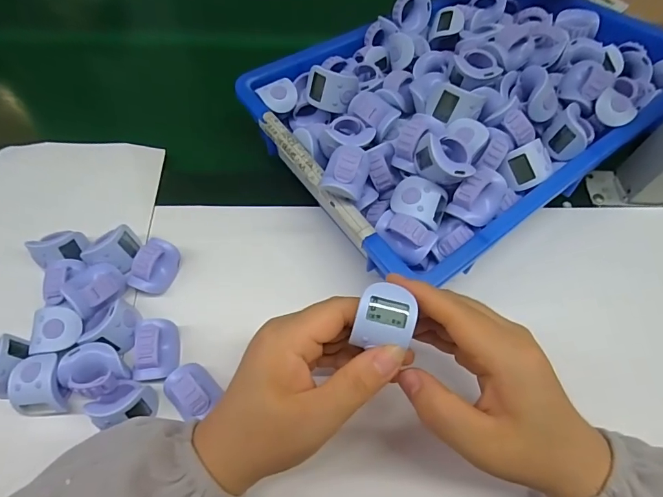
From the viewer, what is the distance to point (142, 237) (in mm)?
343

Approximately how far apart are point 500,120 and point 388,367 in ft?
0.68

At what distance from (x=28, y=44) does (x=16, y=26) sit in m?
0.08

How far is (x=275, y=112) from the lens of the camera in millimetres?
348

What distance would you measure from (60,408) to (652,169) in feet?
1.60

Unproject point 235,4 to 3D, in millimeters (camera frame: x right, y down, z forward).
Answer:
(-362, -923, 1557)

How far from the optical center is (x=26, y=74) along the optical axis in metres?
1.54

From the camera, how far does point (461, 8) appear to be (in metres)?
0.40

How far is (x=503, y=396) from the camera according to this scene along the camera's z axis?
0.677 ft

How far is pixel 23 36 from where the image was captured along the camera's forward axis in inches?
57.55

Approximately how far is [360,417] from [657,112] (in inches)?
13.63

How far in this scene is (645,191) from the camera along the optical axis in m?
0.37

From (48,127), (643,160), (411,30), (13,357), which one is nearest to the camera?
(13,357)

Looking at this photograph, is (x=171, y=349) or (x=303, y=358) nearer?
(x=303, y=358)

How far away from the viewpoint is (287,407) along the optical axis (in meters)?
0.20

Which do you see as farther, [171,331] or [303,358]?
[171,331]

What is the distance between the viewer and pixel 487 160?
305 millimetres

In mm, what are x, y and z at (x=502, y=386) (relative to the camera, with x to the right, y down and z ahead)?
(85, 69, 207)

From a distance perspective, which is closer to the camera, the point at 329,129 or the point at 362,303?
the point at 362,303

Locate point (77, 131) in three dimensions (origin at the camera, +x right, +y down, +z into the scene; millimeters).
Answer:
(-1104, -510, 1784)

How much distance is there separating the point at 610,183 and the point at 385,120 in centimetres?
23.3

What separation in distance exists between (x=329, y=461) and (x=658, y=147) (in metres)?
0.36

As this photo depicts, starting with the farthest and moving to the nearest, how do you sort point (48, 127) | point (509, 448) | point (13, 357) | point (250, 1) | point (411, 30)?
point (48, 127) > point (250, 1) > point (411, 30) > point (13, 357) > point (509, 448)
